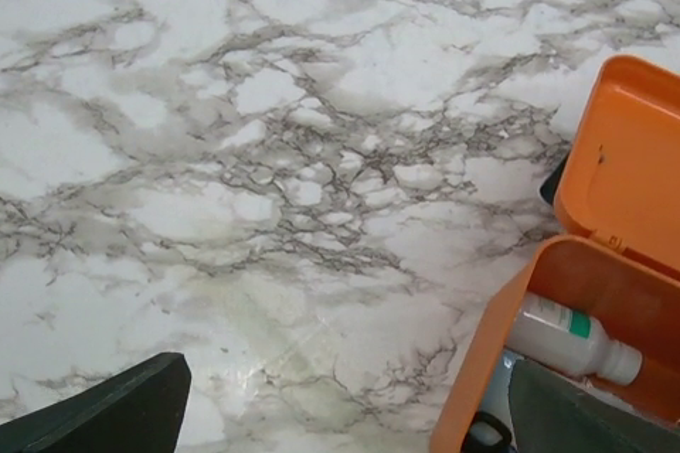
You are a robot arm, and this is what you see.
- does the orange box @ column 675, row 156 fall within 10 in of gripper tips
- No
